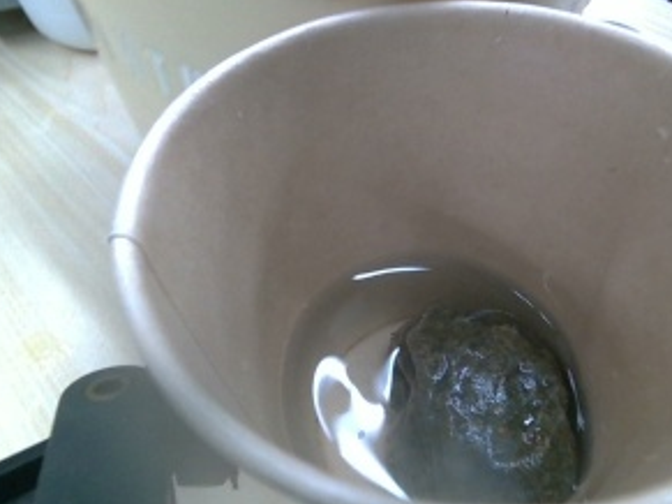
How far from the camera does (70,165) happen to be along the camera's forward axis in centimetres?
24.0

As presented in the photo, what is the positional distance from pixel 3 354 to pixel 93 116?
13.2 cm

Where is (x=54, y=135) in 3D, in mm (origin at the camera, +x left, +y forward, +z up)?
(135, 254, 56)

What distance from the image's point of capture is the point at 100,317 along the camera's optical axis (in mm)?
189

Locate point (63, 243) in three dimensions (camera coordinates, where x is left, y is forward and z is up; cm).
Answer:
(10.9, 21.1, 0.3)

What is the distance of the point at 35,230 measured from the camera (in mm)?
216

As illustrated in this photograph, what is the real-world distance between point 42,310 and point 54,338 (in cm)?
1.4

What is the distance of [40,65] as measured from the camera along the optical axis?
0.292m

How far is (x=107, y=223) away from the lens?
8.57 inches

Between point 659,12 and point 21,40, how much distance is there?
412 mm

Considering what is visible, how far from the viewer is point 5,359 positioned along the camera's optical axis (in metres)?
0.180

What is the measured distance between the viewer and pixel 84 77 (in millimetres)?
284

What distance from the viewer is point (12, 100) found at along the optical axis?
0.891 feet

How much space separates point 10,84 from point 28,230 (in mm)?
114
